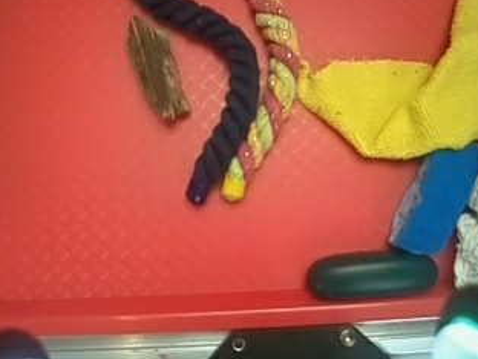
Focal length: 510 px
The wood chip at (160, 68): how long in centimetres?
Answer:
6.6
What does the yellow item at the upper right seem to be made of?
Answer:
It seems to be made of a soft, textured fabric.
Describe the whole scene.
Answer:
Several items lie on a red textured surface, including a dark twisted rope, a multicoloured twisted rope, a brown piece that looks like wood, and a yellow cloth. On the right there is also a blue block-like item, a dark green rounded object and something whitish at the edge. Parts of what looks like a gripper show along the bottom of the photo.
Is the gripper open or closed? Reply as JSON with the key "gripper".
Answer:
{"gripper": "open"}
